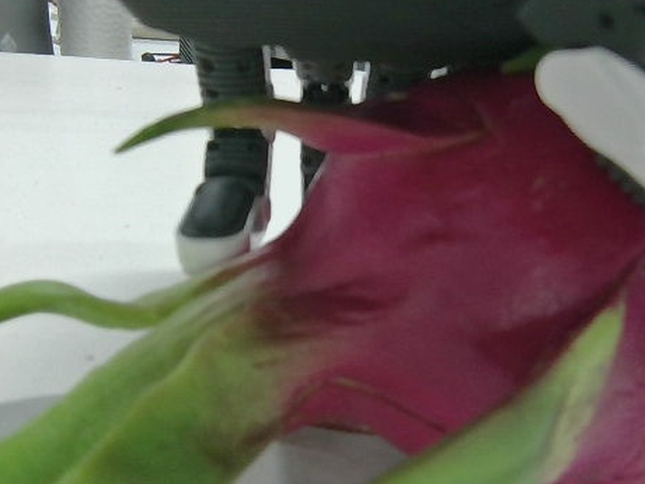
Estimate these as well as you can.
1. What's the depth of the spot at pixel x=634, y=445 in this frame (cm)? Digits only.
12.7
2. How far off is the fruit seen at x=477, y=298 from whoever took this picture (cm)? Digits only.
12.8
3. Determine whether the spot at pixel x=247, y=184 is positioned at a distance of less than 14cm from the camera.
No.
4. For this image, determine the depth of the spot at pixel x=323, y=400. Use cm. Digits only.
13.5
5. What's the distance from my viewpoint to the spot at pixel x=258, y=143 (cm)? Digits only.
18.5
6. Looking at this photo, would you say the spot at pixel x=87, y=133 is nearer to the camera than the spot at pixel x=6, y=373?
No.
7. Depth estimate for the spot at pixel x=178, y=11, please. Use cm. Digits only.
10.5
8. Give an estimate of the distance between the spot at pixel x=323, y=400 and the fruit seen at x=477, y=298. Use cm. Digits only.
3.8
